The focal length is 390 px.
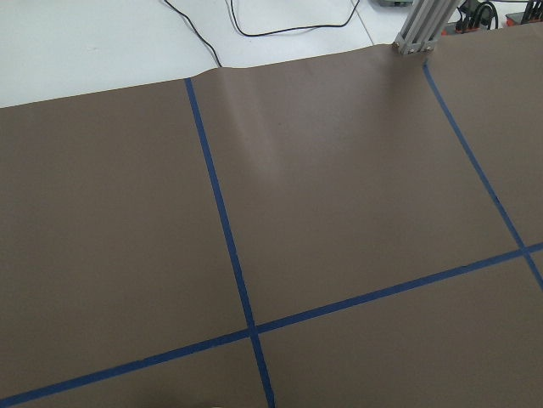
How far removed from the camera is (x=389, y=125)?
0.625m

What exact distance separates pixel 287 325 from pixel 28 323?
1.007 feet

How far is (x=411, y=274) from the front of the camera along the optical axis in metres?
0.531

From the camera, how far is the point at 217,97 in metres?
0.615

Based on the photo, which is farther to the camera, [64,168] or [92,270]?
[64,168]

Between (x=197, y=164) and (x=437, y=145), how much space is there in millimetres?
372

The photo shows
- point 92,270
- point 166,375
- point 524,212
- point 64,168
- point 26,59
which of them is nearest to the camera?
point 166,375

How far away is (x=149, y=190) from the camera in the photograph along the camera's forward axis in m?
0.543

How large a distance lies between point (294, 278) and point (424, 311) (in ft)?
0.570

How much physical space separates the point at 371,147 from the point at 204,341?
1.207 feet

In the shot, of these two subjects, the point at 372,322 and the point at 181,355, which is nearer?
the point at 181,355

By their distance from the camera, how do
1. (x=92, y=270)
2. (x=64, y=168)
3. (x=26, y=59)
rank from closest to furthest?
1. (x=92, y=270)
2. (x=64, y=168)
3. (x=26, y=59)

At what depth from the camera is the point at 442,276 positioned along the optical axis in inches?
21.00

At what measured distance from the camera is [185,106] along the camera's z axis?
604 mm

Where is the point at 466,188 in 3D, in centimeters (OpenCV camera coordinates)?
(29.2, -2.7, 59.2)

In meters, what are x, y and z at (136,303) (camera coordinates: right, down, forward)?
(-0.166, 0.119, 0.483)

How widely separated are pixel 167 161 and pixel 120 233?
12.1 centimetres

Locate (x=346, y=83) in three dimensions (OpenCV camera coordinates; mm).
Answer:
(123, -202, 650)

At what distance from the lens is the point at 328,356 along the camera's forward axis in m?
0.479

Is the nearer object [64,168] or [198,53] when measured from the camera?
[64,168]

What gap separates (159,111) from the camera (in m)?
0.596

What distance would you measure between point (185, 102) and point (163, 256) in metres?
0.244

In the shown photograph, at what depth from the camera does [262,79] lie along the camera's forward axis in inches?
25.10
